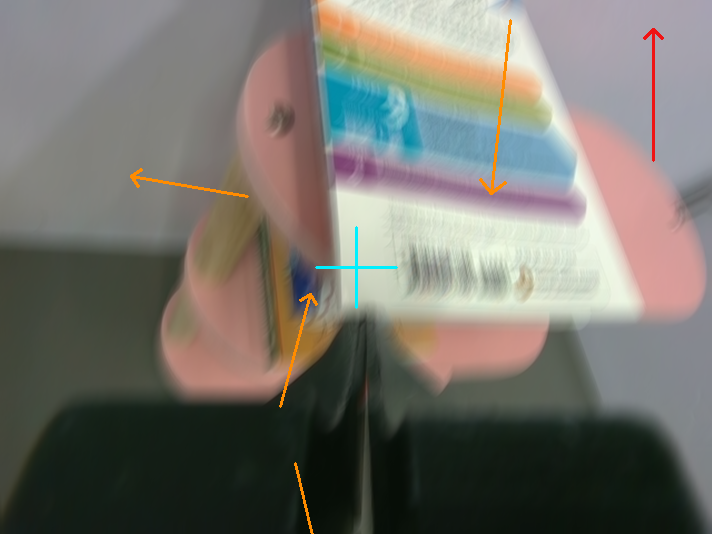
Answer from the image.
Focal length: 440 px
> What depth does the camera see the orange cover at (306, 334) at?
31.5 cm.
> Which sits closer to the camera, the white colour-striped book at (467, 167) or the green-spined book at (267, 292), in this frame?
The white colour-striped book.
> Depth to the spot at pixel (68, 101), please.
30.8 cm.
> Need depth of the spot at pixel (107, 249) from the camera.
48.8 cm.
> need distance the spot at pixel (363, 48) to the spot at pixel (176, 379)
37.3 cm.
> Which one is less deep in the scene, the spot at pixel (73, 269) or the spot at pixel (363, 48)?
The spot at pixel (363, 48).
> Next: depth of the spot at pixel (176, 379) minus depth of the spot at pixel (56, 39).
17.7 cm.
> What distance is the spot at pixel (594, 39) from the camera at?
35.0 cm.
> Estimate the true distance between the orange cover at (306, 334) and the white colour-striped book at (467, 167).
17.2 cm.
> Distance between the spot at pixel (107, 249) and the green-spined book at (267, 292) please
27.1 cm.
